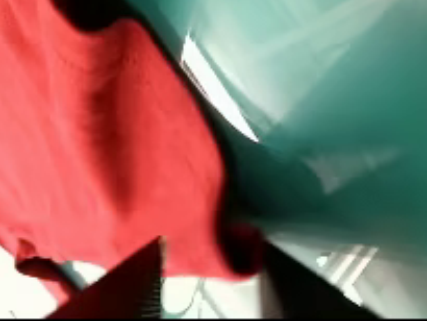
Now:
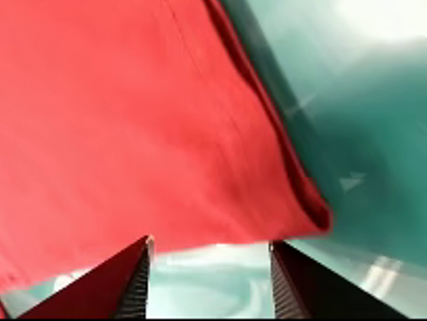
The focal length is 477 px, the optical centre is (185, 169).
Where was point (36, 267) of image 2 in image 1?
[67, 250]
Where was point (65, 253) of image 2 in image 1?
[92, 249]
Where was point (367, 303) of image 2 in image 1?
on the gripper
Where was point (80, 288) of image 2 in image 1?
on the gripper
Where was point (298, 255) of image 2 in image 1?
on the gripper
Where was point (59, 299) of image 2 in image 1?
on the gripper
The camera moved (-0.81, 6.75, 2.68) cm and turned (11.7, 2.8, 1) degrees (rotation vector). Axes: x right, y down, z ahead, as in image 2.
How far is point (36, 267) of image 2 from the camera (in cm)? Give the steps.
In image 1: (67, 250)
Lens distortion: small
Corrected for the turn = (67, 250) rotated by (-11.7, -2.8, -1) degrees = (36, 360)
Disparity in y = 360 - 267 = 93 px
Pixels from centre = 360 - 169 = 191 px
Depth = (focal length * move down - pixels from centre * move ahead) / disparity = (477 * 6.75 - 191 * 2.68) / 93 = (3219.75 - 511.88) / 93 = 2707.87 / 93 = 29.1 cm
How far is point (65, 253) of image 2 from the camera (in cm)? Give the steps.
In image 1: (92, 249)
Lens distortion: small
Corrected for the turn = (92, 249) rotated by (-11.7, -2.8, -1) degrees = (64, 358)
Disparity in y = 358 - 253 = 105 px
Pixels from centre = 358 - 169 = 189 px
Depth = (focal length * move down - pixels from centre * move ahead) / disparity = (477 * 6.75 - 189 * 2.68) / 105 = (3219.75 - 506.52) / 105 = 2713.23 / 105 = 25.8 cm
